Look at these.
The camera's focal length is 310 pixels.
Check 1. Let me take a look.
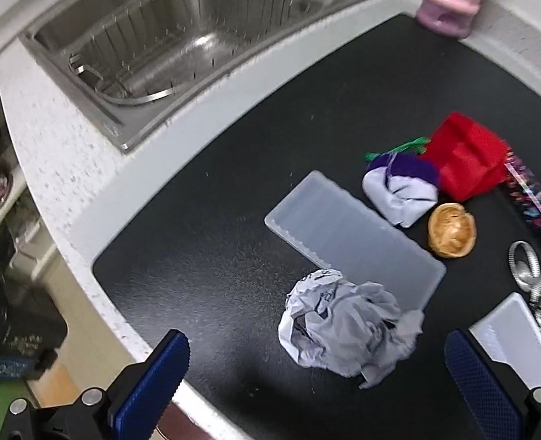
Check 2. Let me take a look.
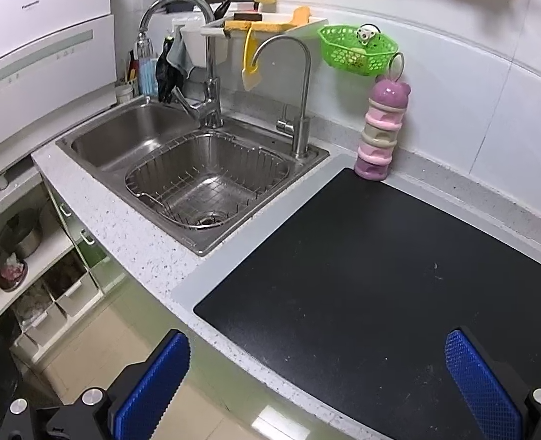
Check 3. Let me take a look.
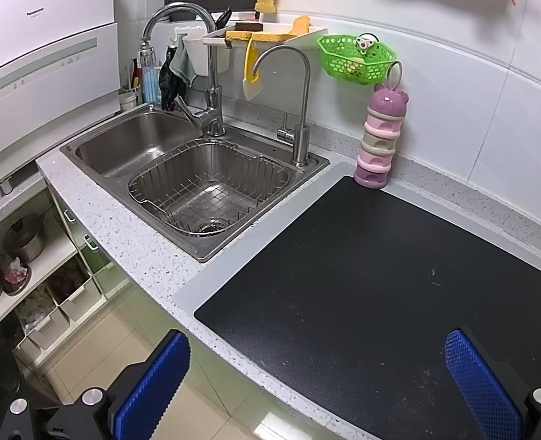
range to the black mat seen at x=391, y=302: 41.4 centimetres
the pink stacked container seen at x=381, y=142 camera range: 56.8 centimetres
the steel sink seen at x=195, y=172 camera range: 82.2 centimetres
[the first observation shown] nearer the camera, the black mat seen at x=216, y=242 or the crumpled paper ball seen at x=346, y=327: The crumpled paper ball
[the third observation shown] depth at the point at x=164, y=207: 76.3 centimetres
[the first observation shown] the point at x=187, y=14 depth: 47.3 centimetres
